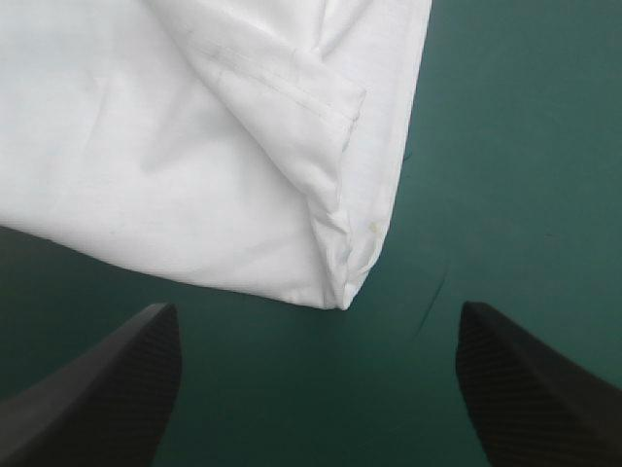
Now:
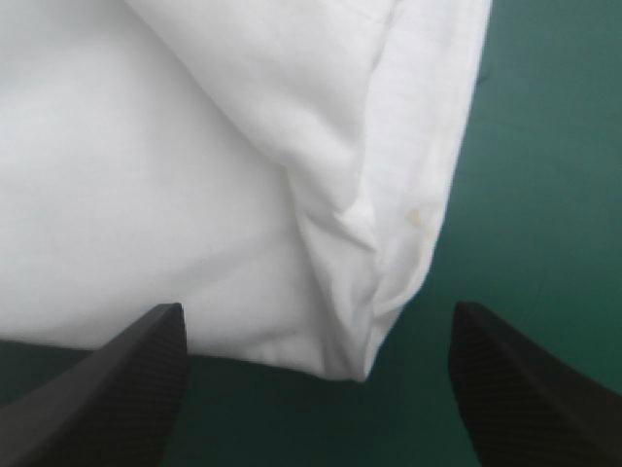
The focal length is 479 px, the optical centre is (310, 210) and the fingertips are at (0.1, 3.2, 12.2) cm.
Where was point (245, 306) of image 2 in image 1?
[284, 269]
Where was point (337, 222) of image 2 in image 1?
[329, 218]
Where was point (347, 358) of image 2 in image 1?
[334, 293]
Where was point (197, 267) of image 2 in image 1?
[261, 246]
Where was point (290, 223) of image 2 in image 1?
[308, 224]
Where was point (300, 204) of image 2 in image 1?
[313, 215]
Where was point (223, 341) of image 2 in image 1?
[271, 288]
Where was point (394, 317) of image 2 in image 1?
[362, 279]
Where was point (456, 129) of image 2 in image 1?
[393, 182]
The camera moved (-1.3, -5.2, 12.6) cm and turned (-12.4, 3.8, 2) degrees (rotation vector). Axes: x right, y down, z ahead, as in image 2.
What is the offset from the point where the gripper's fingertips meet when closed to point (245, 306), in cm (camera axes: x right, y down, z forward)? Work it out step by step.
Same point in image 1: (284, 269)
Lens distortion: small
Without the rotation = (284, 269) rotated by (12.4, -3.8, -2) degrees = (252, 166)
Shift in y = 166 - 306 = -140 px
Pixels from centre = 166 - 210 = -44 px
Depth = (focal length × move down - pixels from centre × move ahead) / shift = (479 × (-5.2) - (-44) × 12.6) / (-140) = (-2490.8 - (-554.4)) / (-140) = -1936.4 / (-140) = 13.8 cm
Right of the camera = (x - centre x) × depth / focal length = (245 - 310) × 13.8 / 479 = -1.9 cm
Down from the camera = (y - centre y) × depth / focal length = (306 - 210) × 13.8 / 479 = 2.8 cm
From the fingertips = (right, down, depth) - fingertips = (-1.9, 2.8, 13.8) - (0.1, 3.2, 12.2) = (-2.0, -0.4, 1.6) cm
Between the fingers? no
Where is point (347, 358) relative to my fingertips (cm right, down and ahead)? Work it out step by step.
Same point in image 1: (334, 293)
Lens distortion: small
Without the rotation = (334, 293) rotated by (12.4, -3.8, -2) degrees = (303, 188)
Shift in y = 188 - 358 = -170 px
Pixels from centre = 188 - 210 = -22 px
Depth = (focal length × move down - pixels from centre × move ahead) / shift = (479 × (-5.2) - (-22) × 12.6) / (-170) = (-2490.8 - (-277.2)) / (-170) = -2213.6 / (-170) = 13.0 cm
Right of the camera = (x - centre x) × depth / focal length = (347 - 310) × 13.0 / 479 = 1.0 cm
Down from the camera = (y - centre y) × depth / focal length = (358 - 210) × 13.0 / 479 = 4.0 cm
From the fingertips = (right, down, depth) - fingertips = (1.0, 4.0, 13.0) - (0.1, 3.2, 12.2) = (0.9, 0.8, 0.8) cm
Between the fingers? yes
